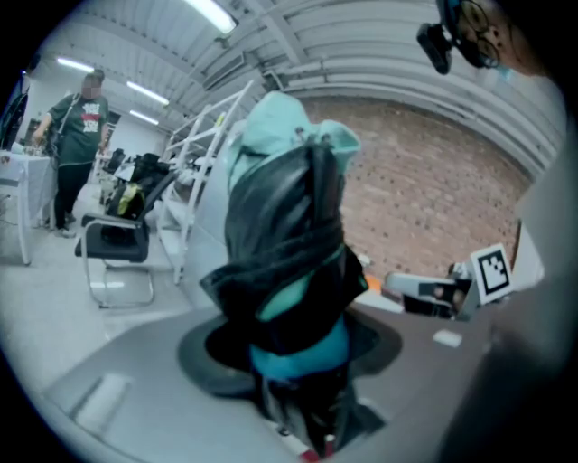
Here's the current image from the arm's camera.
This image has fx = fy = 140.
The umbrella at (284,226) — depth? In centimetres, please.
Maybe 6 centimetres.

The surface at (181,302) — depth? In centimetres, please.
Maybe 86 centimetres.

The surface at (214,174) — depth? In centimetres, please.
Maybe 87 centimetres.

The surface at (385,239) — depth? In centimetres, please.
Maybe 87 centimetres.

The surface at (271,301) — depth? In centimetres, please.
Maybe 5 centimetres.

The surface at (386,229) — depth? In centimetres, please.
Maybe 88 centimetres.

